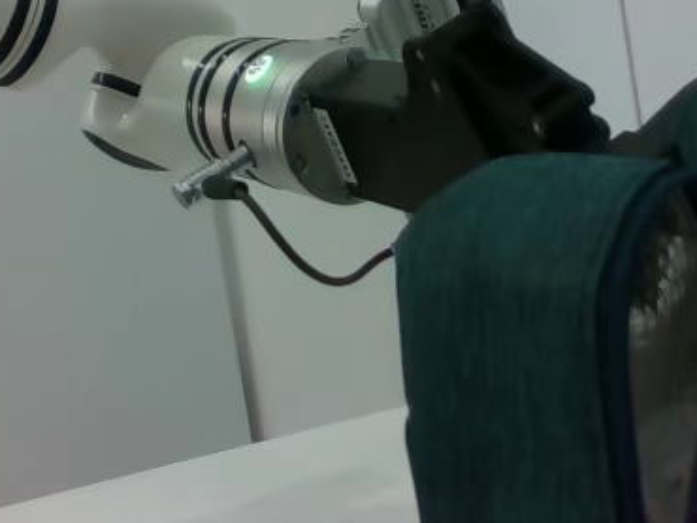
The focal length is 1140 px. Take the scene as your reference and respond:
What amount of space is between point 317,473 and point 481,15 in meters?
0.438

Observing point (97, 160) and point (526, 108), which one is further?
point (97, 160)

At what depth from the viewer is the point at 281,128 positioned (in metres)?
0.367

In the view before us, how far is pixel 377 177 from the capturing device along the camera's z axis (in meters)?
0.360

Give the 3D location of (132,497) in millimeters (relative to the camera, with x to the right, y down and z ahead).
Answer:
(-132, 144, 696)

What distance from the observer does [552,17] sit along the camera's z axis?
0.808 m

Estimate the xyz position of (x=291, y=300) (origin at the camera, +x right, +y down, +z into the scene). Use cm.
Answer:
(-6.5, 4.4, 128.9)

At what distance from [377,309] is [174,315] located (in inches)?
14.12

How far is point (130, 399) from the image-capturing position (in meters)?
1.377

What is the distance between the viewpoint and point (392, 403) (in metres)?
1.127

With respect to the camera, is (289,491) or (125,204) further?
(125,204)

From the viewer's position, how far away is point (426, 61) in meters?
0.316

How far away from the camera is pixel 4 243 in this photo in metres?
1.317

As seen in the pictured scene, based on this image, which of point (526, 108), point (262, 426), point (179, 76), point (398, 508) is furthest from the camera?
point (262, 426)

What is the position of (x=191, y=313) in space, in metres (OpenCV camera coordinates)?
(-0.193, 0.064, 1.395)

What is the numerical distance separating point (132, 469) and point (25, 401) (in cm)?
15.4

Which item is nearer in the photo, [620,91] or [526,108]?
[526,108]

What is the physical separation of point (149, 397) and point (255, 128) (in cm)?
104.7

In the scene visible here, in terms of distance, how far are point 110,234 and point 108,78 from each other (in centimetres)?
90.1

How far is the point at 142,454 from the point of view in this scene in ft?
4.550

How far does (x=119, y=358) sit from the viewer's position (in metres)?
1.369

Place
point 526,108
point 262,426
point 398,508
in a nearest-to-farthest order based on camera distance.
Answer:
1. point 526,108
2. point 398,508
3. point 262,426

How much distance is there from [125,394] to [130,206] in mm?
228
